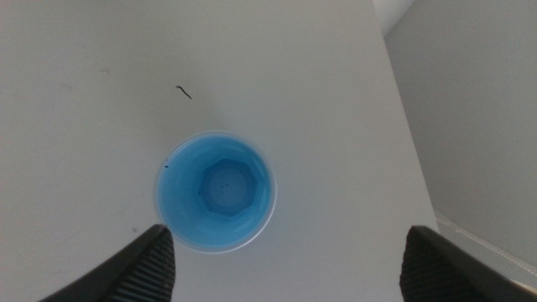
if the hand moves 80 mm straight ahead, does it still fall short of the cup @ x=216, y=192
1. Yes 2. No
1.
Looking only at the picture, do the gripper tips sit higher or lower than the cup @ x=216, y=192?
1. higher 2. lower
2.
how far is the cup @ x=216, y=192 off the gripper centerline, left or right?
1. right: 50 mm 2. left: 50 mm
2.
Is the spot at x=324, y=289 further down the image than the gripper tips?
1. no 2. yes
2.
